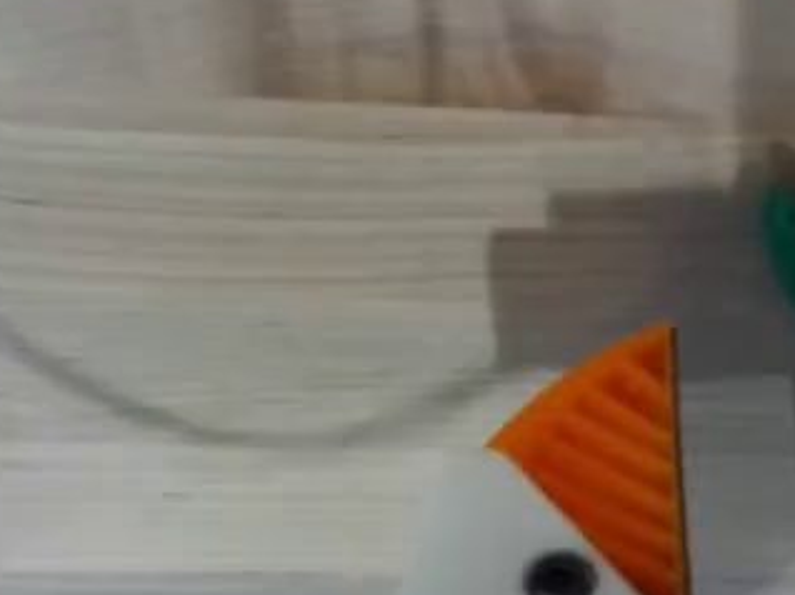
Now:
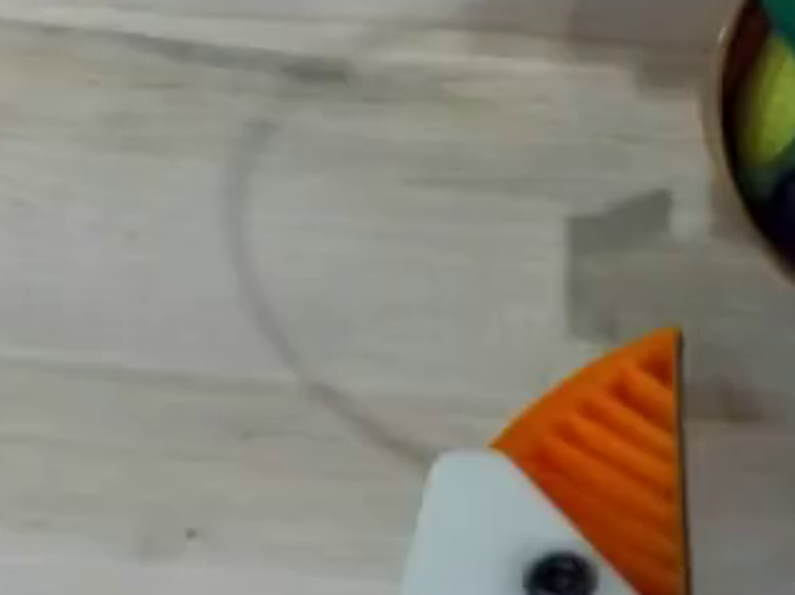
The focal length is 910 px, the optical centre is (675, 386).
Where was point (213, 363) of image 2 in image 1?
out of view
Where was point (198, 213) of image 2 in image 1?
out of view
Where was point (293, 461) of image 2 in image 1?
out of view
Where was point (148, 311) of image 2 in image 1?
out of view
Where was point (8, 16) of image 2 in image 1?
out of view
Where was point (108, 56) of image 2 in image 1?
out of view
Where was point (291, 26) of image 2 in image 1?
out of view
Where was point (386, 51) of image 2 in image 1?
out of view
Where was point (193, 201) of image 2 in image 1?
out of view
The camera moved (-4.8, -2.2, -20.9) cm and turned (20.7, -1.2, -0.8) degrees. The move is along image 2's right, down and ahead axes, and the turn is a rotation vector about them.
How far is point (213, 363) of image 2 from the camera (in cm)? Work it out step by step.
In image 1: out of view, so can't triangulate
Depth ≈ 40.0 cm
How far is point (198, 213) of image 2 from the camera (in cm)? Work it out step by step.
In image 1: out of view, so can't triangulate
Depth ≈ 39.3 cm
